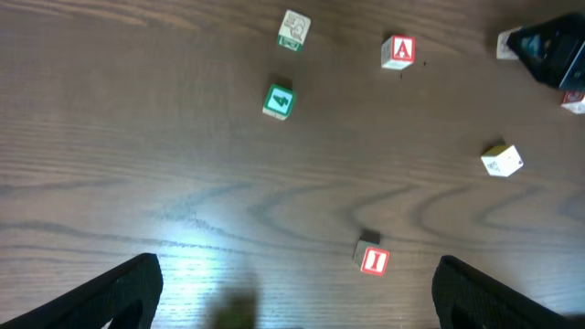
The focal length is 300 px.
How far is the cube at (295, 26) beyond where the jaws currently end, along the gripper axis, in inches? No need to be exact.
12 in

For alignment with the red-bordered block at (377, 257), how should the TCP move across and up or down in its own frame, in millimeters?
right 99 mm, down 185 mm

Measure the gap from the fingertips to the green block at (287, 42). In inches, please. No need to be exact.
12 in

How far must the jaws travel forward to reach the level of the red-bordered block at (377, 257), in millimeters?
201 mm

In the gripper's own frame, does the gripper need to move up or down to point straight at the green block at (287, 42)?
up

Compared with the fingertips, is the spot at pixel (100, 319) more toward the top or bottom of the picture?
bottom

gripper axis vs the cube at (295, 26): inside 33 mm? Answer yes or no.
no

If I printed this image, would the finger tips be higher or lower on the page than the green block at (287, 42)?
lower

